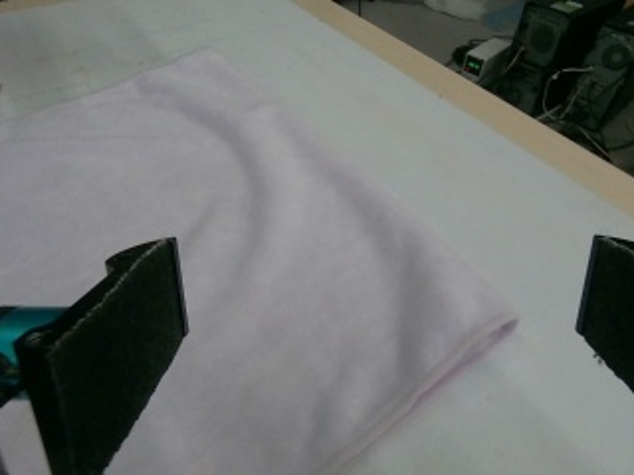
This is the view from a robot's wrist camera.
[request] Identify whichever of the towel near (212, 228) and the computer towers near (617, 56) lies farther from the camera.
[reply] the computer towers
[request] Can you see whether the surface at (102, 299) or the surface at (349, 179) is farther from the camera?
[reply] the surface at (349, 179)
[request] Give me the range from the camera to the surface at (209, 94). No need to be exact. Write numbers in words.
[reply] fifteen inches
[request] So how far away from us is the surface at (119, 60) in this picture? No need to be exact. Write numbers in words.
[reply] seventeen inches
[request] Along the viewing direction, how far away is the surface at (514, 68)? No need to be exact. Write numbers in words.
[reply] sixty inches
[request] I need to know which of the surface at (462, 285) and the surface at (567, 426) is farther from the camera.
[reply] the surface at (462, 285)
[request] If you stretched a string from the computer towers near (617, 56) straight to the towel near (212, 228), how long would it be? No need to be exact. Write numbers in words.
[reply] sixty-five inches
